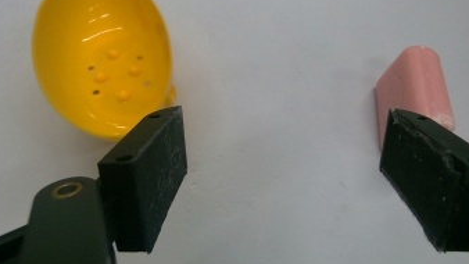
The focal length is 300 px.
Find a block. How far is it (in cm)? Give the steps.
Location: (411, 88)
Edge pixels: (376, 102), (445, 85)
Size in the image = sqrt((445 - 376)^2 + (102 - 85)^2) = 71 px
True size ≈ 5.5 cm
Distance = focal length * true size / size in the image = 300 * 5.5 / 71 = 23.2 cm
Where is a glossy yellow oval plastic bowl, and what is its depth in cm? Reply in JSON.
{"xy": [100, 38], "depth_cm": 20.8}
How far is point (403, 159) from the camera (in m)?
0.10
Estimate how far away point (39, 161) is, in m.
0.19
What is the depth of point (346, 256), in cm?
19.6
